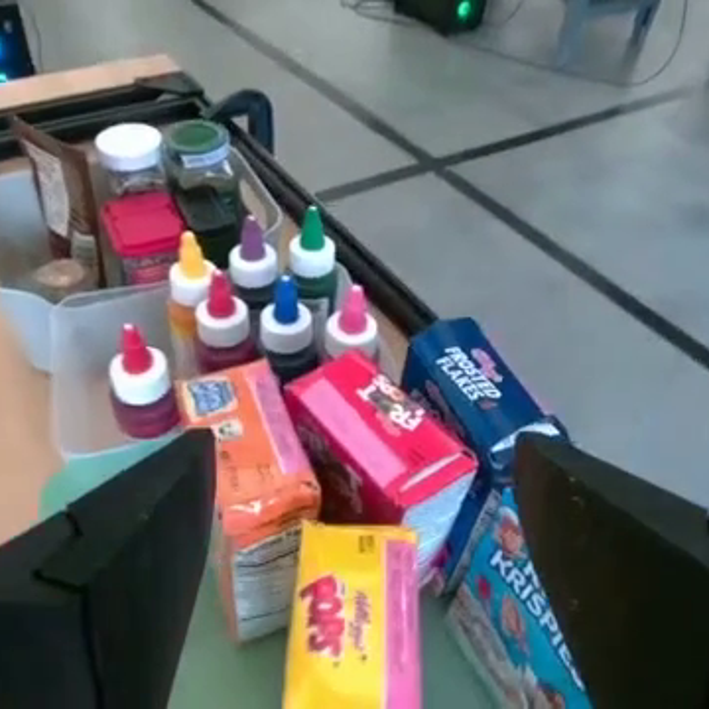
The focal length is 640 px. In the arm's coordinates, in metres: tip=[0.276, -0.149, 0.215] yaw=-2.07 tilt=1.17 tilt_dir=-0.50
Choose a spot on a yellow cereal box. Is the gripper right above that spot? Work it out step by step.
Yellow cereal box: pixel (355, 658)
Going straight down, the gripper lands at: (341, 688)
Gap right in the picture ≈ 0.005 m
Gap up in the picture ≈ 0.008 m
Picture right, in the arm's axes = (cos(yaw), sin(yaw)) = (cos(-2.07), sin(-2.07)) = (-0.479, -0.878)
Picture up, in the arm's axes = (-sin(yaw), cos(yaw)) = (0.878, -0.479)
Move = gap right × picture right + gap up × picture up = 0.005 × (-0.479, -0.878) + 0.008 × (0.878, -0.479) = (0.005, -0.008) m
Goal = tip + move = (0.276, -0.149) + (0.005, -0.008) = (0.281, -0.157) m
Length of the move = √(0.005² + (-0.008)²) = 0.009 m
Lined up (within 0.02 m)? 0.009 < 0.02, so yes
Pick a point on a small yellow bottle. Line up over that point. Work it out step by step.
Small yellow bottle: pixel (192, 268)
Going straight down, the gripper lands at: (341, 688)
Gap right in the picture ≈ -0.076 m
Gap up in the picture ≈ 0.221 m
Picture right, in the arm's axes = (cos(yaw), sin(yaw)) = (cos(-2.07), sin(-2.07)) = (-0.479, -0.878)
Picture up, in the arm's axes = (-sin(yaw), cos(yaw)) = (0.878, -0.479)
Move = gap right × picture right + gap up × picture up = -0.076 × (-0.479, -0.878) + 0.221 × (0.878, -0.479) = (0.230, -0.039) m
Goal = tip + move = (0.276, -0.149) + (0.230, -0.039) = (0.506, -0.188) m
Length of the move = √(0.230² + (-0.039)²) = 0.233 m
Lined up to begin with (within 0.02 m)? 0.233 ≥ 0.02, so no
